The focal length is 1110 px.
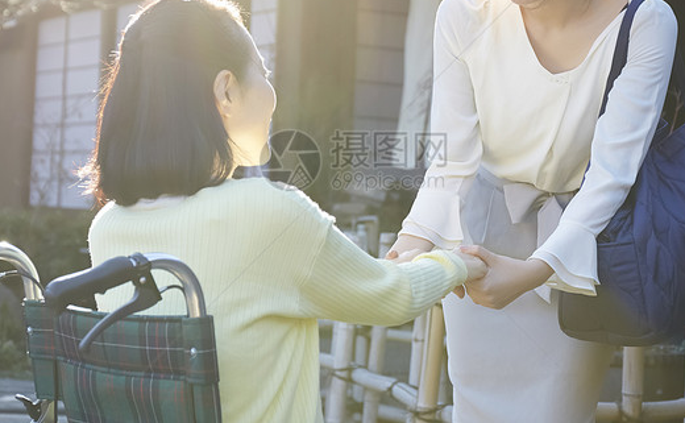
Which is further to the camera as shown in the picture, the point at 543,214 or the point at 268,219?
the point at 543,214

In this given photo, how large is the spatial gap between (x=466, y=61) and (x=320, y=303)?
27.6 inches

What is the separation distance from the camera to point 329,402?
12.9 ft

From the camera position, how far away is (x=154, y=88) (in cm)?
172

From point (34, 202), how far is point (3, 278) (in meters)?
11.4

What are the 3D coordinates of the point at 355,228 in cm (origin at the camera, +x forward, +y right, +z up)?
(635, 7, -10)

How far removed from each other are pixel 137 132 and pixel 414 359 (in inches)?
79.8

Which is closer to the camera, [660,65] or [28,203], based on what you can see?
[660,65]

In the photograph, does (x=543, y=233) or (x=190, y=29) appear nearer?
(x=190, y=29)

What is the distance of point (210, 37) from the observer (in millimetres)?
1758

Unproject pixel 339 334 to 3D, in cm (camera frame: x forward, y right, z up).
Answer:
(390, -1, -43)

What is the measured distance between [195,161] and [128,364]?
324 mm

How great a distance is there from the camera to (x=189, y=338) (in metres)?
1.53

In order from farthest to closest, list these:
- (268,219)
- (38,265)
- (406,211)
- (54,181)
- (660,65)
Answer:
(54,181) → (38,265) → (406,211) → (660,65) → (268,219)

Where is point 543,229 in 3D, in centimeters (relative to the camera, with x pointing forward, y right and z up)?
(220, 40, -4)

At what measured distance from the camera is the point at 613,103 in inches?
79.6

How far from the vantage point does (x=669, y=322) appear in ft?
6.47

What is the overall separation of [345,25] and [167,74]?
712 centimetres

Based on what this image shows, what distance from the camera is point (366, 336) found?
15.3 ft

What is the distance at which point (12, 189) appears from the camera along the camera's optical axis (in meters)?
13.9

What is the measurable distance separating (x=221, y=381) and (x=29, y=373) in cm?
486

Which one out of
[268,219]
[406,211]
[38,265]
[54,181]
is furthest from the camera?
[54,181]

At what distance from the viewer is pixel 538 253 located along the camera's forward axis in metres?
1.97
